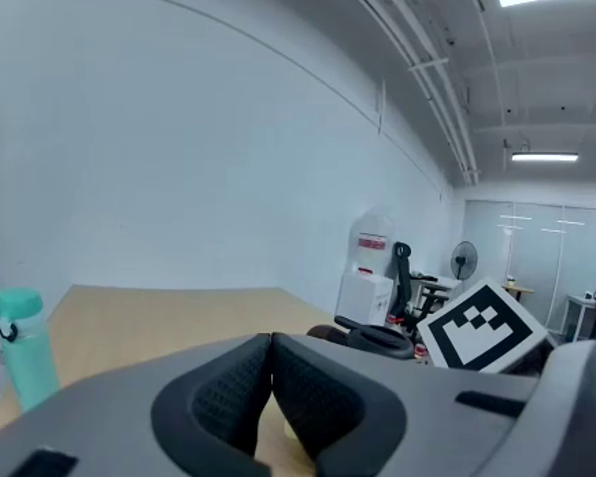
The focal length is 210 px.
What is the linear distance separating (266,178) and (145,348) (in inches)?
37.19

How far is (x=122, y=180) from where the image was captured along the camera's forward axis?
2.144 ft

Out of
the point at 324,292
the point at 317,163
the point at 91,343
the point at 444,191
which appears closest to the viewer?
the point at 91,343

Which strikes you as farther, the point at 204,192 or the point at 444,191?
the point at 444,191

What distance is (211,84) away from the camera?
81.7cm

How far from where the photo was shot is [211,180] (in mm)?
905

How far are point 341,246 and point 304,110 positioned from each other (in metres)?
0.997

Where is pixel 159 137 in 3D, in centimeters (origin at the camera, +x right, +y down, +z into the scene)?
(-59.0, -44.0, 72.2)

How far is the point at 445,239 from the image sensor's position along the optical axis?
346.8cm

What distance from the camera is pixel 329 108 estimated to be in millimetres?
1330

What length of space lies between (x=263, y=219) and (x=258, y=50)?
3.326ft

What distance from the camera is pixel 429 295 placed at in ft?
6.270

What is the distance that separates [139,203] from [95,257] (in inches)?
11.68

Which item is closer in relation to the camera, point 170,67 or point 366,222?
point 170,67

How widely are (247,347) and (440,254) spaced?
411.7 centimetres

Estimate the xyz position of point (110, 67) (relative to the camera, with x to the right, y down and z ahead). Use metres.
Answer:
(-0.773, -0.734, 0.504)

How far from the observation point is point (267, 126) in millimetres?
1052

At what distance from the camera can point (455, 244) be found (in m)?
3.434

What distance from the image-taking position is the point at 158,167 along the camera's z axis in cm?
74.3

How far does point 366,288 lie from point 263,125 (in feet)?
4.296

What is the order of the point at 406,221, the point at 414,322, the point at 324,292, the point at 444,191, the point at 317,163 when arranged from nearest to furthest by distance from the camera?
1. the point at 317,163
2. the point at 324,292
3. the point at 414,322
4. the point at 406,221
5. the point at 444,191

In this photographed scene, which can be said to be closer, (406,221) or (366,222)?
(366,222)

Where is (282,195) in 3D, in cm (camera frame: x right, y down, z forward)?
(-8.5, -25.0, 117.8)
